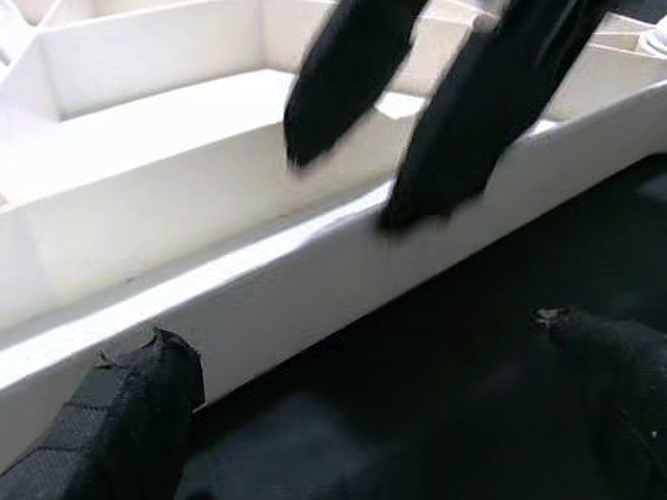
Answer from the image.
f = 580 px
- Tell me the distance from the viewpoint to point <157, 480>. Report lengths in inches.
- It's roughly 3.2 in from the lens.
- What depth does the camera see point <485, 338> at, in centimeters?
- The camera is 16.1 cm from point <485, 338>.
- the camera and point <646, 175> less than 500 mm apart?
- Yes
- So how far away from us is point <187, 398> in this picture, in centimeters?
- About 9.7 cm.
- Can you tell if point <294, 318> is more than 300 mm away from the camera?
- No
